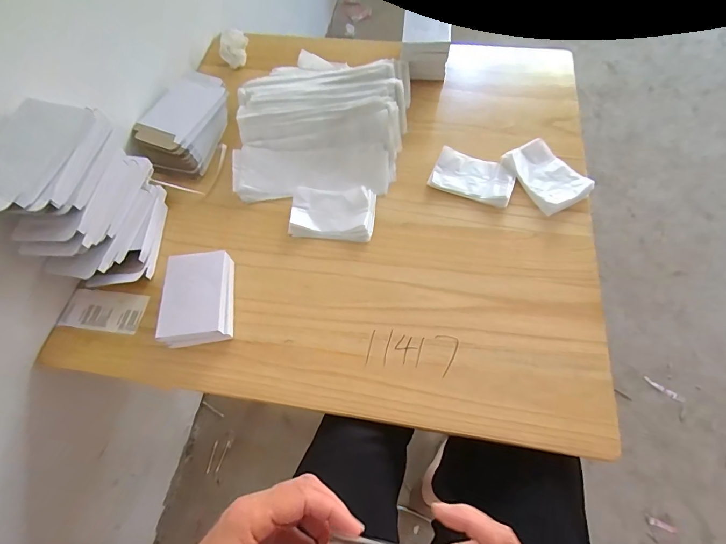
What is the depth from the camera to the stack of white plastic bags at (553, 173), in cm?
60.4
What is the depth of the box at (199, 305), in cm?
52.5
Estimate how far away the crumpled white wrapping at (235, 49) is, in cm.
77.6
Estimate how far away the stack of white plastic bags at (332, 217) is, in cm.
59.2
